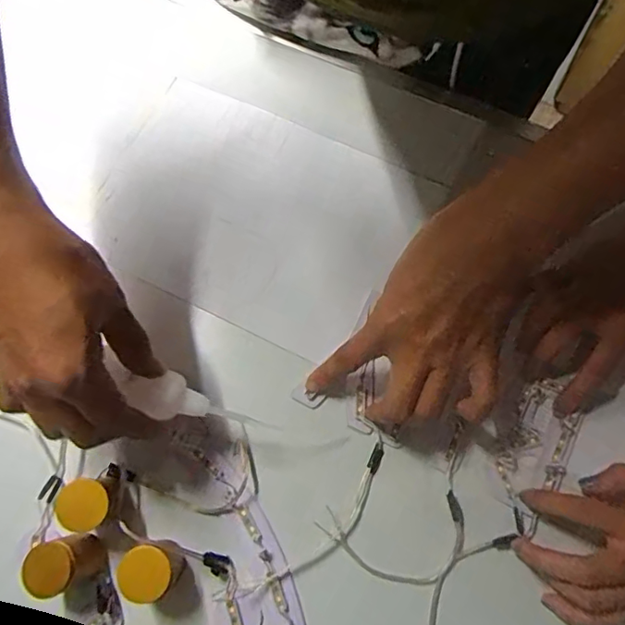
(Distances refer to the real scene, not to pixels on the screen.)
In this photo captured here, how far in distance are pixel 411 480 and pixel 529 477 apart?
88 millimetres

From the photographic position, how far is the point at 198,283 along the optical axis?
448mm

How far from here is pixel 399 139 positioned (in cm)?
50.4

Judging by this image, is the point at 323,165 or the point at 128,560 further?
the point at 323,165

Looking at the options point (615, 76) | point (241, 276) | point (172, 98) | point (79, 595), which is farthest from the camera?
point (172, 98)

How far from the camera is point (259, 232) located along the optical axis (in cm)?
46.5

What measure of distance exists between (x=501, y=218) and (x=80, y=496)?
0.321 meters

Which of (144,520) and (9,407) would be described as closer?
(9,407)

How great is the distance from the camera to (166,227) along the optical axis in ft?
1.531

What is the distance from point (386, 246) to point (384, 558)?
242mm

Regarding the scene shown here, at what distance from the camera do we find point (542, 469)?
403mm

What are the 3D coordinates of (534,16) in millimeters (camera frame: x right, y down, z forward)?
(183, -244, 443)

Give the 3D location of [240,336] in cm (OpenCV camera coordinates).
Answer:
(-5.8, 1.9, 43.6)

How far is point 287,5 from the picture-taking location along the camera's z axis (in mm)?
488

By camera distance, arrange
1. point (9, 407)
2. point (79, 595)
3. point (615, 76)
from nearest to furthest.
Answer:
point (615, 76) < point (9, 407) < point (79, 595)

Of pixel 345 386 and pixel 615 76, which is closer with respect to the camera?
pixel 615 76

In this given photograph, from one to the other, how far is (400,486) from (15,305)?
0.937 ft

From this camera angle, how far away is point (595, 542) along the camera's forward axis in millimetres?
356

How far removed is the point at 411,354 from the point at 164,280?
0.707 ft

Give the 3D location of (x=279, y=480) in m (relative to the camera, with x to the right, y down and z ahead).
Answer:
(-0.024, 0.125, 0.402)

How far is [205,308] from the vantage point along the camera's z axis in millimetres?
439

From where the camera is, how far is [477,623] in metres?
0.419

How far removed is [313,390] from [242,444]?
66mm
